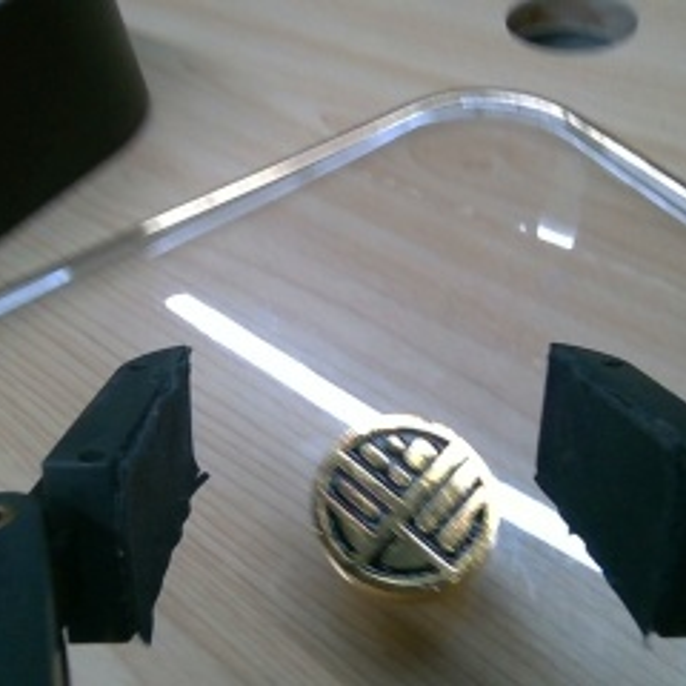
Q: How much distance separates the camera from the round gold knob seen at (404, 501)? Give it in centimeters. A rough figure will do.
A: Approx. 11 cm
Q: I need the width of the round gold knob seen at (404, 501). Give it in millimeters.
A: Approx. 32 mm
